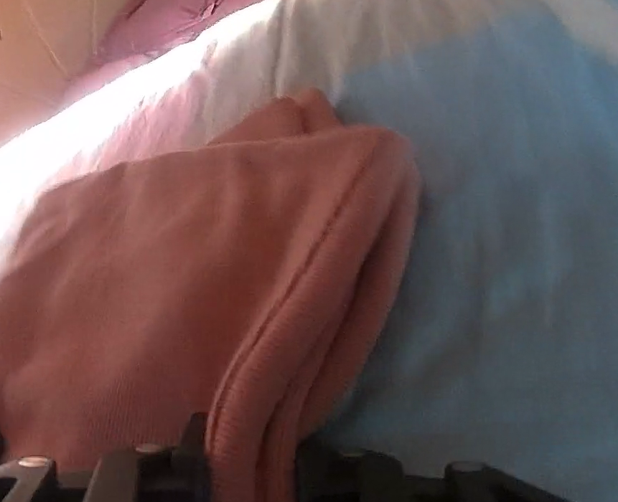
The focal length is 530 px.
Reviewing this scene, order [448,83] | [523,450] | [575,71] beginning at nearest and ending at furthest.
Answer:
[523,450] → [575,71] → [448,83]

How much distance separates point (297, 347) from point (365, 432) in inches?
1.72

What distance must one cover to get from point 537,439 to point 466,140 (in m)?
0.116

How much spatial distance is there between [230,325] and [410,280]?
6.1 centimetres

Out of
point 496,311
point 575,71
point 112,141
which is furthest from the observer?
point 112,141

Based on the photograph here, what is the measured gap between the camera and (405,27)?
264 mm

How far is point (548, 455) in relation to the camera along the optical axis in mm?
118

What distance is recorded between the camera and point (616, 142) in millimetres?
159

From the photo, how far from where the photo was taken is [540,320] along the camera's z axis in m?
0.141

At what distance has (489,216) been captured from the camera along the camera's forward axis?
171mm

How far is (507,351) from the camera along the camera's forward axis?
0.464 feet

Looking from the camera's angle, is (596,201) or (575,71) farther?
(575,71)

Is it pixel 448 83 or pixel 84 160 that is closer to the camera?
pixel 448 83

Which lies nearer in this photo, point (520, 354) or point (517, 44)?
point (520, 354)

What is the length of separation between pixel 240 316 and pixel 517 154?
113mm

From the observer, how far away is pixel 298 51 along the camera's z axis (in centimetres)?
30.6

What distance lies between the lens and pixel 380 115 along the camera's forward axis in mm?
230

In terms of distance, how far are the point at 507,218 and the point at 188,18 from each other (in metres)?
1.474

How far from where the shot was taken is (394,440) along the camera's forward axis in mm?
143

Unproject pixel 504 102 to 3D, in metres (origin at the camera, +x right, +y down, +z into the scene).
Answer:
(0.078, -0.060, 0.196)

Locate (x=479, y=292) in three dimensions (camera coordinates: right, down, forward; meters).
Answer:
(0.052, 0.012, 0.157)

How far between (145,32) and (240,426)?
1623 millimetres

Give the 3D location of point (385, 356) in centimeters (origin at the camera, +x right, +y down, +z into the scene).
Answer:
(2.4, 3.2, 16.1)
